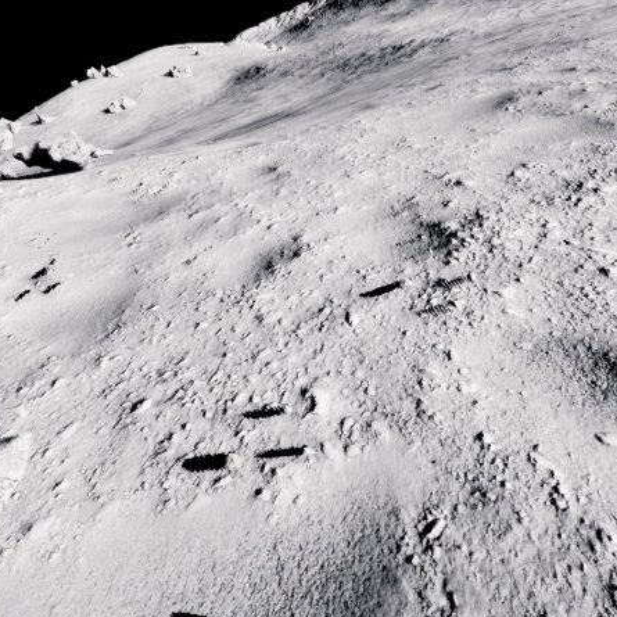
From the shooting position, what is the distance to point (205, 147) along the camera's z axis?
7.09m

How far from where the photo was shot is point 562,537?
47.9 inches

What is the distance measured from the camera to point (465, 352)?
74.2 inches

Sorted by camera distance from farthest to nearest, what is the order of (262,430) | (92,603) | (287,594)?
(262,430) > (92,603) > (287,594)

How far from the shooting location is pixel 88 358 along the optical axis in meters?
2.55

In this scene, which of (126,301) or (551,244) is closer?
(551,244)

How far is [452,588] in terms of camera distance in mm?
1171

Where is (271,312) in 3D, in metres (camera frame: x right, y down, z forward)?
(-0.22, 0.02, 2.50)

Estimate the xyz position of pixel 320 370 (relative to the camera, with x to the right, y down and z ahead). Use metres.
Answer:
(0.05, 0.28, 2.00)

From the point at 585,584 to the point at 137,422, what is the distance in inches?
67.4

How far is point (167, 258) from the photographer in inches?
140

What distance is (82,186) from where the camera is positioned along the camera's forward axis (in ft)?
16.2

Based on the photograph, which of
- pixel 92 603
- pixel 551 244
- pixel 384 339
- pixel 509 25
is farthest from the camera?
pixel 509 25

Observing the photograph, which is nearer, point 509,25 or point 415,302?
point 415,302

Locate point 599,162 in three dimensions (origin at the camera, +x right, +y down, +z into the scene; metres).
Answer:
(2.03, -1.02, 3.17)

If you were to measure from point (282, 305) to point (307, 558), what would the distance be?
144 cm

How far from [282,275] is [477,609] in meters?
2.06

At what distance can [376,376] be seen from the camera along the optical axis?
1.89m

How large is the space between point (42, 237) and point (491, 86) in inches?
229

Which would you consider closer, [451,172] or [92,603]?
[92,603]

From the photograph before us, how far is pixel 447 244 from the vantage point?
2.67m

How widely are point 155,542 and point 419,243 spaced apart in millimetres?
2127

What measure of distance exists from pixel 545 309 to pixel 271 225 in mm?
2216
